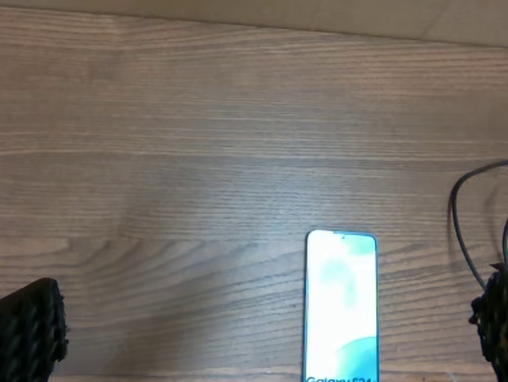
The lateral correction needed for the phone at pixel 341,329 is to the right.
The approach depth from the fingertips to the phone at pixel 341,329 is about 21.8 centimeters.
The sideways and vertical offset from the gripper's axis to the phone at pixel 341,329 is 8.1 centimeters to the right and 26.1 centimeters down.
